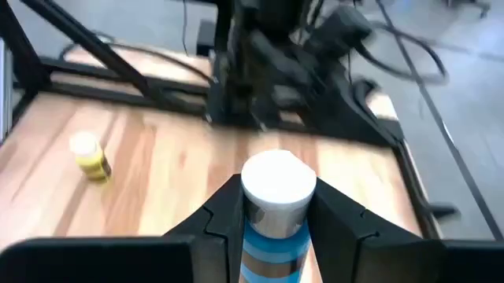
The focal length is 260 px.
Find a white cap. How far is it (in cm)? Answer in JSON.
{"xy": [279, 179], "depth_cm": 9.5}
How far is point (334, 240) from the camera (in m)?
0.074
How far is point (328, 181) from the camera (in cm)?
48.2
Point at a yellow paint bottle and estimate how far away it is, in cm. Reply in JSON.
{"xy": [87, 149], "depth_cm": 31.3}
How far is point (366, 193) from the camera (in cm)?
48.6
